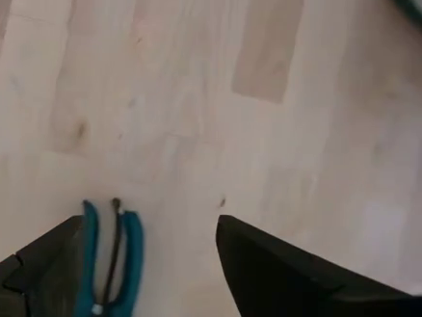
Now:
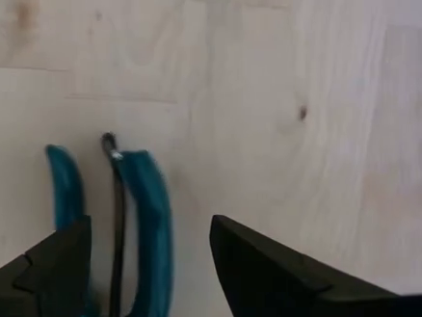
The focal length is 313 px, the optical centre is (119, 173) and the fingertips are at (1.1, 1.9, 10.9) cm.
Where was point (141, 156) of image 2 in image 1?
[133, 214]
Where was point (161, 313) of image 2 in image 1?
[132, 302]
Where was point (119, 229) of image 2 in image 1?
[115, 251]
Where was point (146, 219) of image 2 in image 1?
[131, 248]
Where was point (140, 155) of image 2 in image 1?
[132, 213]
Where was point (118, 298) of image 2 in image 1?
[108, 292]
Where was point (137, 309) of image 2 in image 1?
[119, 298]
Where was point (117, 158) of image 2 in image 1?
[120, 213]
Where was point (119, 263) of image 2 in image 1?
[112, 272]
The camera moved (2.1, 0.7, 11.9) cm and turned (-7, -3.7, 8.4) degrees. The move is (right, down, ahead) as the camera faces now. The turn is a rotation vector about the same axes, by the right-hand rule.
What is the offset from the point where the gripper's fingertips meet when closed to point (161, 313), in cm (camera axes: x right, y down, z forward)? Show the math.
Match in image 1: (132, 302)
Lens distortion: small
Without the rotation = (132, 302) rotated by (7, 3.7, -8.4) degrees = (167, 255)
Disparity in y = 255 - 313 = -58 px
Pixels from centre = 255 - 173 = 82 px
Depth = (focal length * move down - pixels from centre * move ahead) / disparity = (313 * 0.7 - 82 * 11.9) / (-58) = (219.1 - 975.8) / (-58) = -756.7 / (-58) = 13.0 cm
Right of the camera = (x - centre x) * depth / focal length = (161 - 119) * 13.0 / 313 = 1.7 cm
Down from the camera = (y - centre y) * depth / focal length = (313 - 173) * 13.0 / 313 = 5.8 cm
Offset = (right, down, depth) - fingertips = (1.7, 5.8, 13.0) - (1.1, 1.9, 10.9) = (0.6, 3.9, 2.1) cm
Is that point where the fingertips would close? no
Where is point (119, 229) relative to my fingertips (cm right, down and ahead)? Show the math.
Match in image 1: (115, 251)
Lens distortion: small
Without the rotation = (115, 251) rotated by (7, 3.7, -8.4) degrees = (143, 210)
Disparity in x = 143 - 119 = 24 px
Pixels from centre = 143 - 119 = 24 px
Depth = (focal length * move right - pixels from centre * move ahead) / disparity = (313 * 2.1 - 24 * 11.9) / 24 = (657.3 - 285.6) / 24 = 371.7 / 24 = 15.5 cm
Right of the camera = (x - centre x) * depth / focal length = (119 - 119) * 15.5 / 313 = 0.0 cm
Down from the camera = (y - centre y) * depth / focal length = (229 - 173) * 15.5 / 313 = 2.8 cm
Offset = (right, down, depth) - fingertips = (0.0, 2.8, 15.5) - (1.1, 1.9, 10.9) = (-1.1, 0.9, 4.6) cm
Is that point where the fingertips would close? no
